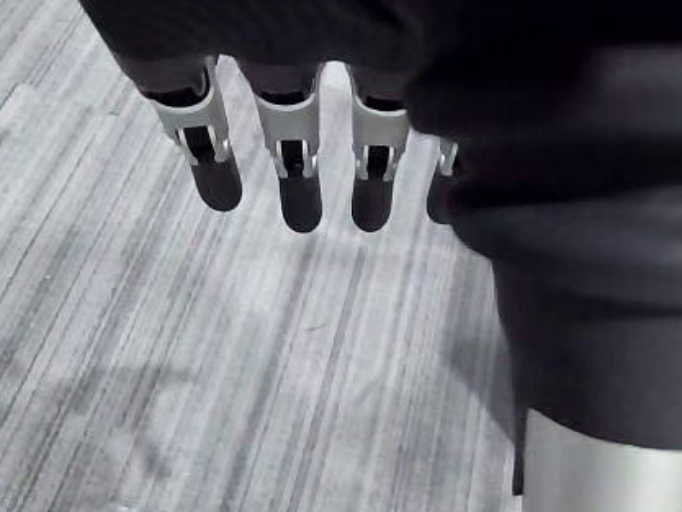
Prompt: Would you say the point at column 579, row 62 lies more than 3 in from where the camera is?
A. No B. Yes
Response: A

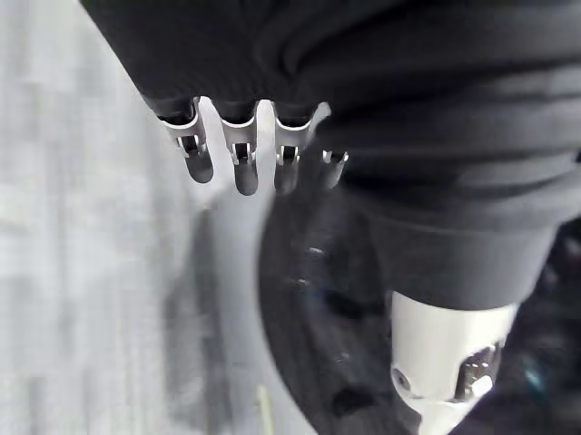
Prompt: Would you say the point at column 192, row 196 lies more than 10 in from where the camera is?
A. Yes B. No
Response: A

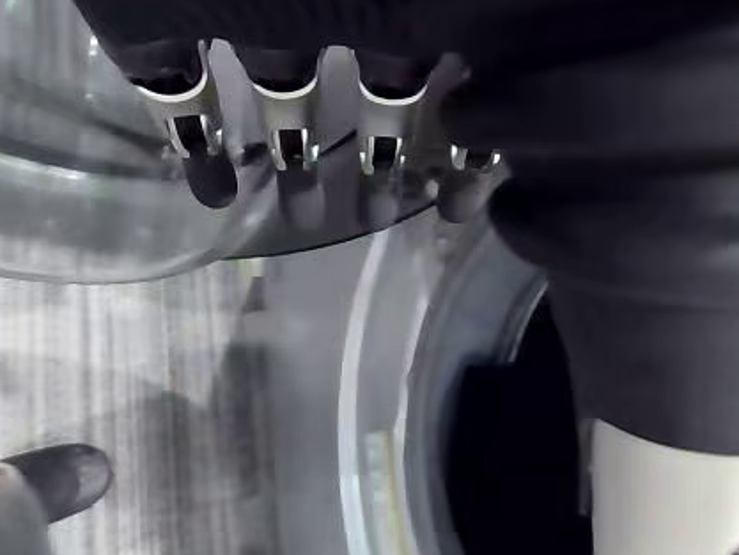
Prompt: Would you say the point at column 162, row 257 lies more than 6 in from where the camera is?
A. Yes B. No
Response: A

